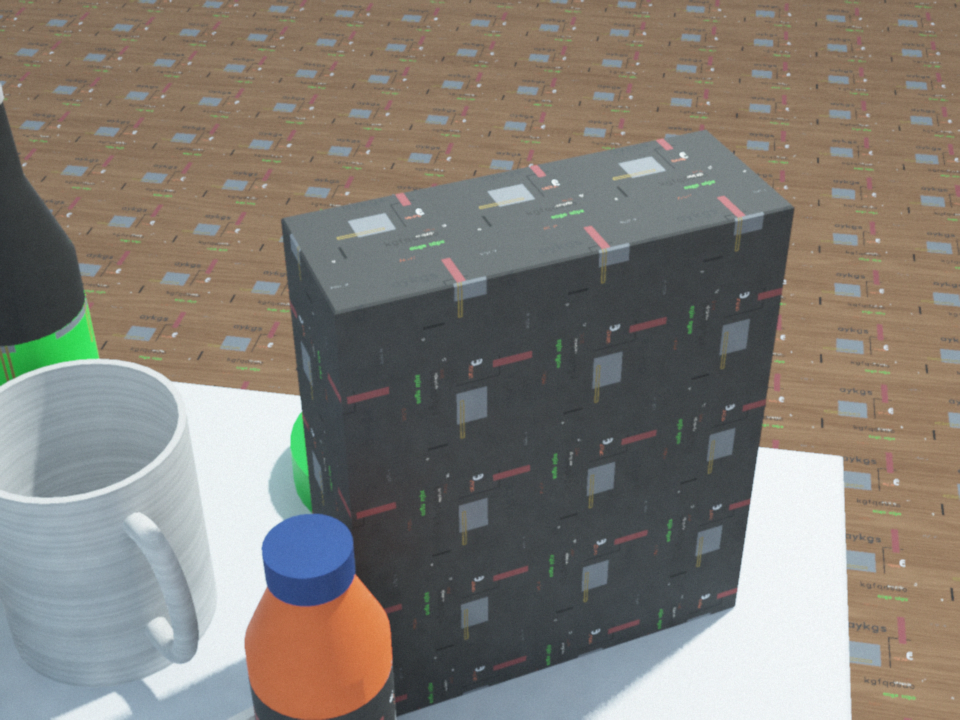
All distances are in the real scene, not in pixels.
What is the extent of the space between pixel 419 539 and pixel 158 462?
0.357 ft

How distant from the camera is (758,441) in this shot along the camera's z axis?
22.43 inches

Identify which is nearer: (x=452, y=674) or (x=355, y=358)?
(x=355, y=358)

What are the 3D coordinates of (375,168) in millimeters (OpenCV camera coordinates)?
(-197, -361, 2649)

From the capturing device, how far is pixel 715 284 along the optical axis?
20.09 inches

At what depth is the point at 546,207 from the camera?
0.50m

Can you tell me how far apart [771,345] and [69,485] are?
1.044ft

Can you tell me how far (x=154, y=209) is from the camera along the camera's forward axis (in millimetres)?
2536

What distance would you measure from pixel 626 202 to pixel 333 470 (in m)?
0.14

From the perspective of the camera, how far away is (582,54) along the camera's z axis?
9.975 ft

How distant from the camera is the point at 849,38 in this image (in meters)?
3.10

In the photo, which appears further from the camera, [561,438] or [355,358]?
[561,438]

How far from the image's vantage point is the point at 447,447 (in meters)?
0.51

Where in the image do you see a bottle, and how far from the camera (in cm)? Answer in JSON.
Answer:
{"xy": [317, 630], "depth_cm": 46.3}

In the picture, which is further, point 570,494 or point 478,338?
point 570,494

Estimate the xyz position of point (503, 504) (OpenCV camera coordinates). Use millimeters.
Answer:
(9, 55, 533)

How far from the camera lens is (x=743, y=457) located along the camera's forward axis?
57.2 centimetres

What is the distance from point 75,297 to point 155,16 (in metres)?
2.77
